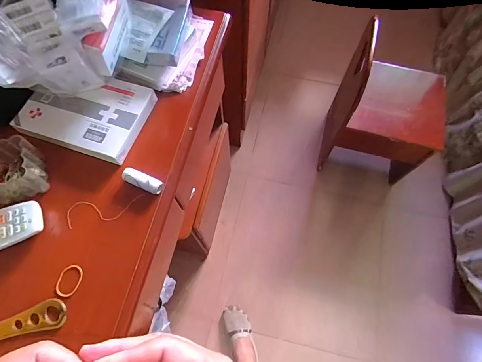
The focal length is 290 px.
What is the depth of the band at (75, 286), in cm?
37.0
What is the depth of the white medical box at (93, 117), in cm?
45.1
